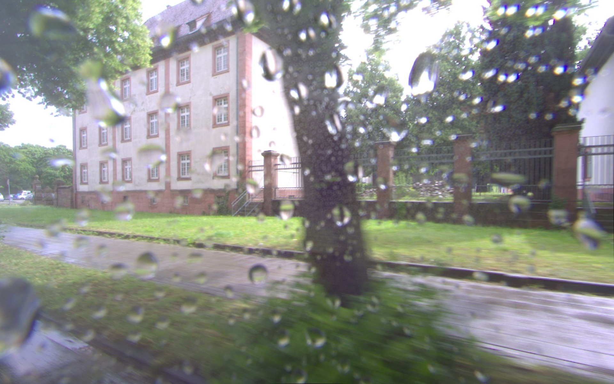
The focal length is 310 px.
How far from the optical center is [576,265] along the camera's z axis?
5.28m

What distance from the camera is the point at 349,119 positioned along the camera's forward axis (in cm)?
254

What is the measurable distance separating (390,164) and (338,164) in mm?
13037

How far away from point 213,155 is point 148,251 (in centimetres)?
1397

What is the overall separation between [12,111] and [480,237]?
79.1 ft

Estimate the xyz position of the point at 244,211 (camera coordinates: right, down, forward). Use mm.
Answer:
(-3816, 806, 18921)

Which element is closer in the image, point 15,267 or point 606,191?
point 15,267

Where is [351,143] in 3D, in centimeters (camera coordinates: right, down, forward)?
(35, -42, 252)

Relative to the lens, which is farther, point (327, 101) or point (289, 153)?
point (289, 153)

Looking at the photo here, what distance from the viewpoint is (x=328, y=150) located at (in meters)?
2.44

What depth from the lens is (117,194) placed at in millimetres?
27453

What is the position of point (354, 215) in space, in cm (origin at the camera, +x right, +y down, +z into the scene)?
(36, 13, 240)

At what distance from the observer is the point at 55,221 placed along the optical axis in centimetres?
1474

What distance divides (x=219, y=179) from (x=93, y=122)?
58.3ft

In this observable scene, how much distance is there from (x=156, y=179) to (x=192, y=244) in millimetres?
18142

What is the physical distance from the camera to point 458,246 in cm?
700

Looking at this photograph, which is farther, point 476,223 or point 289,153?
point 289,153

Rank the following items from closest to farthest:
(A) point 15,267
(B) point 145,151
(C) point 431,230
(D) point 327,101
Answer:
(D) point 327,101
(A) point 15,267
(C) point 431,230
(B) point 145,151

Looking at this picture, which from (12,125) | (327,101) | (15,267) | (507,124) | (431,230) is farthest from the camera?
(12,125)

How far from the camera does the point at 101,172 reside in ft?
94.9

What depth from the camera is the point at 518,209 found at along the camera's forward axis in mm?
12124

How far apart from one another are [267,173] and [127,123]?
637 inches

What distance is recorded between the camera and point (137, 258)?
279 inches
